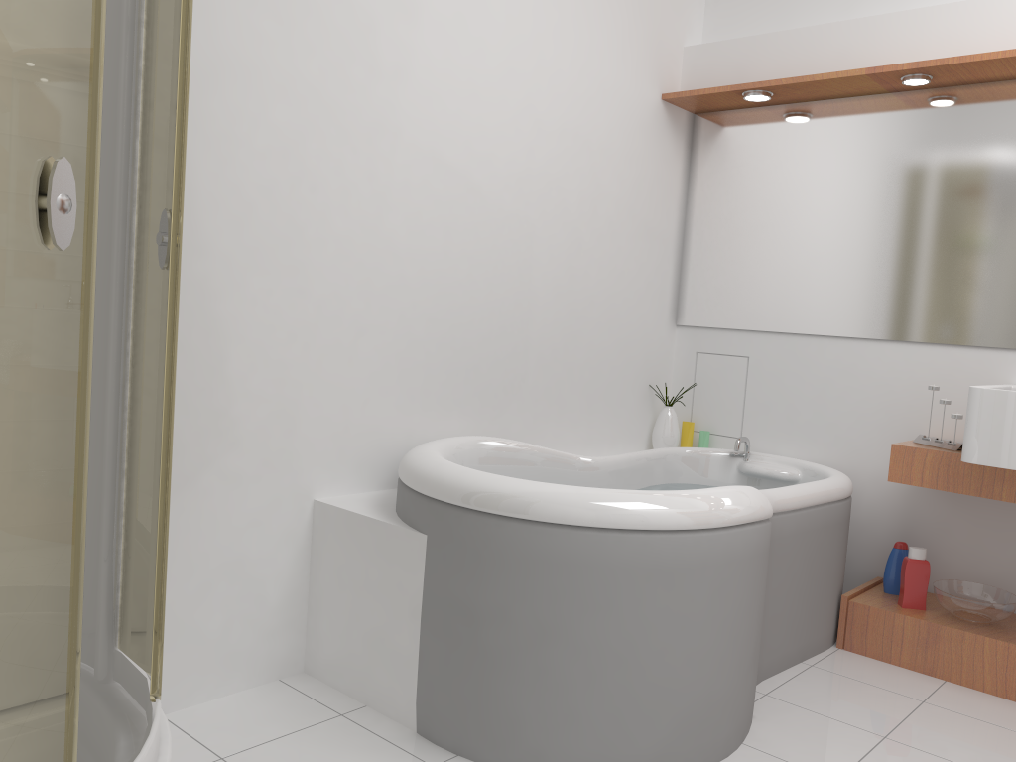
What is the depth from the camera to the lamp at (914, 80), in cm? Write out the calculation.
Edges: (901, 81), (931, 79)
Physical size parallel to the image plane ~ 10.3 cm
Size in the image = sqrt((931 - 901)**2 + (81 - 79)**2) = 30 px
Focal length ~ 880 px
Depth = focal length * physical size / size in the image = 880 * 10.3 / 30 = 302.1 cm
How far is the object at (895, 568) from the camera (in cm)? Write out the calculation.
Edges: (900, 541), (888, 594)
Physical size parallel to the image plane ~ 18.7 cm
Size in the image = sqrt((900 - 888)**2 + (594 - 541)**2) = 54 px
Depth = focal length * physical size / size in the image = 880 * 18.7 / 54 = 304.7 cm
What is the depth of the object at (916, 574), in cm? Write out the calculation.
Edges: (918, 547), (911, 608)
Physical size parallel to the image plane ~ 20.3 cm
Size in the image = sqrt((918 - 911)**2 + (608 - 547)**2) = 61 px
Depth = focal length * physical size / size in the image = 880 * 20.3 / 61 = 292.9 cm
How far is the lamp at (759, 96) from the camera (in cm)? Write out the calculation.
Edges: (742, 96), (772, 96)
Physical size parallel to the image plane ~ 11.2 cm
Size in the image = 772 - 742 = 30 px
Depth = focal length * physical size / size in the image = 880 * 11.2 / 30 = 328.5 cm
